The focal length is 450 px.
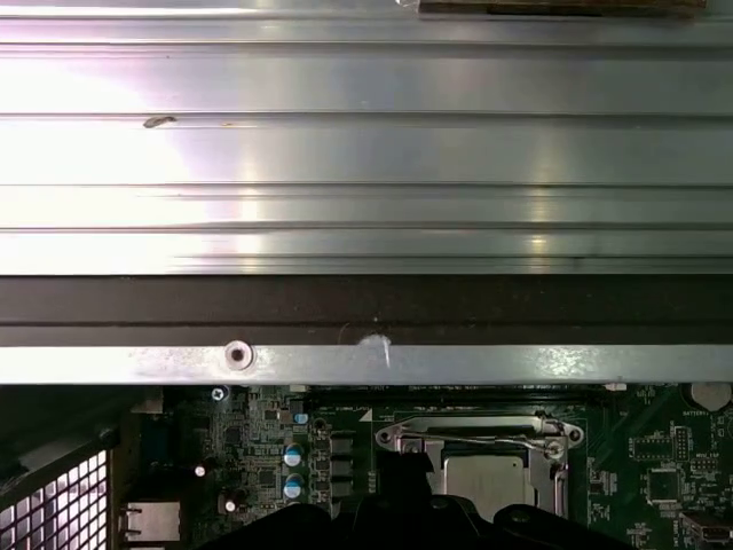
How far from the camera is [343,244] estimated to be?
0.896ft

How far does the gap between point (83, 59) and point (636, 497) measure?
14.78 inches

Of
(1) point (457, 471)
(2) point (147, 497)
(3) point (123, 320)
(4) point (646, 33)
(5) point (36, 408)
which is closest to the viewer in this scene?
(3) point (123, 320)

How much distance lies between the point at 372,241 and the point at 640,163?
0.17m

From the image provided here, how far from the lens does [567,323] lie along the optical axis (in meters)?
0.08

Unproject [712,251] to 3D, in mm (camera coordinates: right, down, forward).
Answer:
(212, -18, 273)

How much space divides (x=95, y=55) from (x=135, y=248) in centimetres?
10.9

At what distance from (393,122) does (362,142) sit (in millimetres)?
21

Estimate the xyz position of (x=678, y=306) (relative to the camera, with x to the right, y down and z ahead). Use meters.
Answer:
(0.054, 0.004, 0.078)

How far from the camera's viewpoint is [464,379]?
0.250ft

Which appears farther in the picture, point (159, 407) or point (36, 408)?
point (159, 407)

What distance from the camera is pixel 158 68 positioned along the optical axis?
25.3cm

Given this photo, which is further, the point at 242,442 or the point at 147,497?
the point at 242,442

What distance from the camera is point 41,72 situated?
0.822 ft

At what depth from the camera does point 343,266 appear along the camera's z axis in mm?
274

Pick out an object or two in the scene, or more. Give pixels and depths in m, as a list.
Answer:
- chip [491, 482]: 0.215 m

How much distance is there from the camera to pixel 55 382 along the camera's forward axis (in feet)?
0.25

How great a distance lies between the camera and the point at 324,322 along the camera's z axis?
0.252ft
